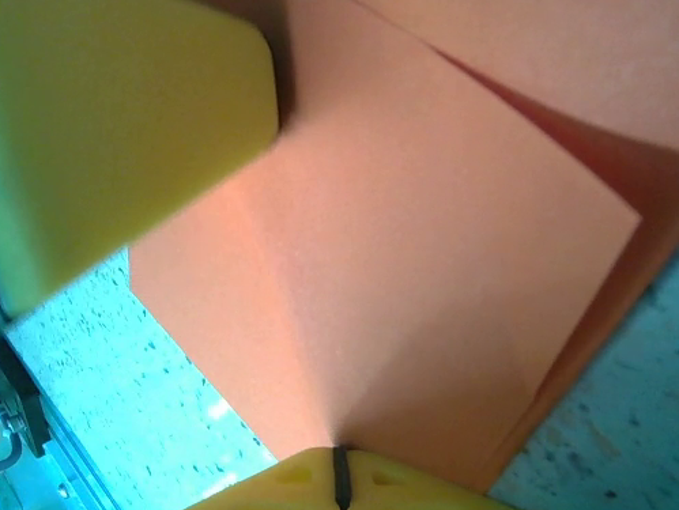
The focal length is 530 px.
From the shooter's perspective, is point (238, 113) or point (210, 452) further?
point (210, 452)

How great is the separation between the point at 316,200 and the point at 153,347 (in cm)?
8.9

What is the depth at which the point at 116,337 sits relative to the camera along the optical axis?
16.4 centimetres

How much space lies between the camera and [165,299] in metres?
0.13

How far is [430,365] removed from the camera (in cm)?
7.0

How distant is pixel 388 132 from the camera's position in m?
0.06

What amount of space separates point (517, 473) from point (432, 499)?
0.01 metres

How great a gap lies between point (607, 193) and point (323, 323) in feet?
0.16

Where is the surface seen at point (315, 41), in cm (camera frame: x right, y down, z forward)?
(-0.3, -2.6, 6.7)

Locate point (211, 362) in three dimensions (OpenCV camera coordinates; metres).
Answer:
(-0.029, 0.024, 0.119)

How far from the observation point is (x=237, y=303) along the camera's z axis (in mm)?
102

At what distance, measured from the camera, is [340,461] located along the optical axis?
0.08 metres

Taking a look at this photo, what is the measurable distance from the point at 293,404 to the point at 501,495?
4.3cm

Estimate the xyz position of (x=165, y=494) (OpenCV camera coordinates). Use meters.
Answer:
(-0.062, 0.085, 0.184)

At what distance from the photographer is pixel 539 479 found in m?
0.06

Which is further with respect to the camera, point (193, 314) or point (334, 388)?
point (193, 314)

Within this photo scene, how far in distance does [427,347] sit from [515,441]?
1.6 centimetres

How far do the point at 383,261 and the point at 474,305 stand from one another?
1.4 centimetres

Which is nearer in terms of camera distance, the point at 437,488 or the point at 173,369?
the point at 437,488

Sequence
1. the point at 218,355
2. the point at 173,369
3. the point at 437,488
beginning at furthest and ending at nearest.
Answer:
the point at 173,369 > the point at 218,355 > the point at 437,488

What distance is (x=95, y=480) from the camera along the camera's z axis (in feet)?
0.88

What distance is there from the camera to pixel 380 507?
68 millimetres

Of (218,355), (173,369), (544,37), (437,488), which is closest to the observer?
(544,37)
